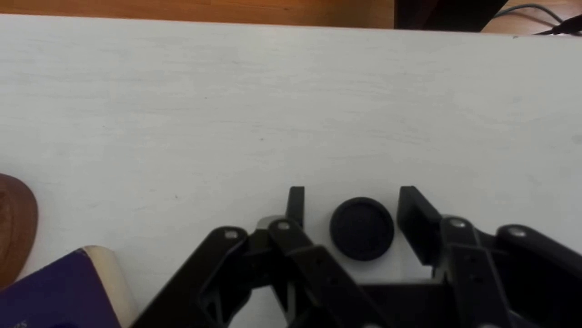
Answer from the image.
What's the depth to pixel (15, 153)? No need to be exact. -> It's about 18 centimeters away.
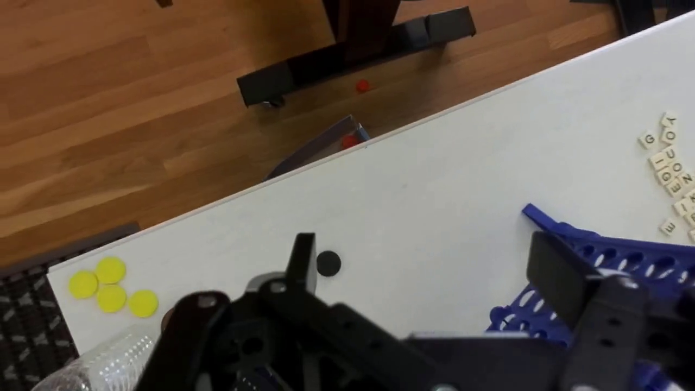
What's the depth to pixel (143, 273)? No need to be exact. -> It's about 48 centimeters away.
